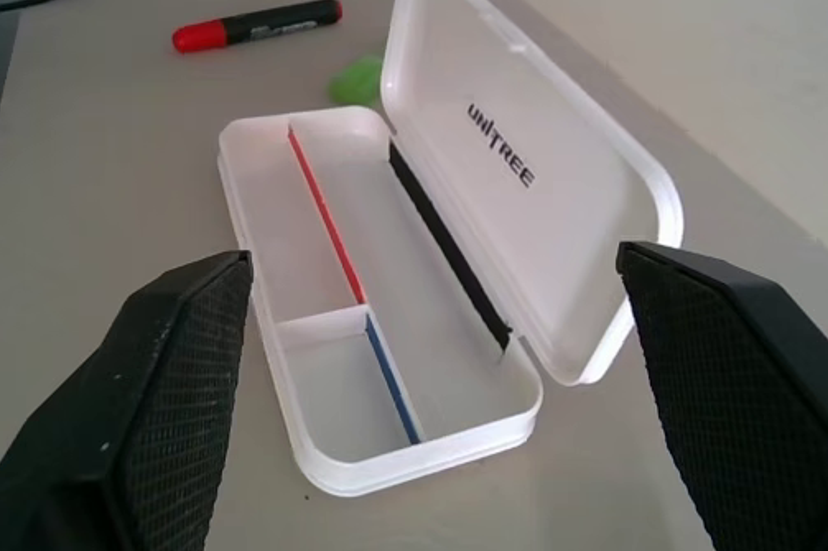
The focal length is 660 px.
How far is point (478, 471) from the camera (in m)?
0.24
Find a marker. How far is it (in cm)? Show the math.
Pixel: (218, 33)
Opposite edges: (173, 43), (342, 7)
Apparent span = √((342 - 173)² + (43 - 7)²) = 173 px
Physical span ≈ 12.7 cm
Distance from the camera = focal length × physical span / apparent span = 660 × 12.7 / 173 = 48.5 cm
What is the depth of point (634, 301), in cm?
10.0
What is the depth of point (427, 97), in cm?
32.8
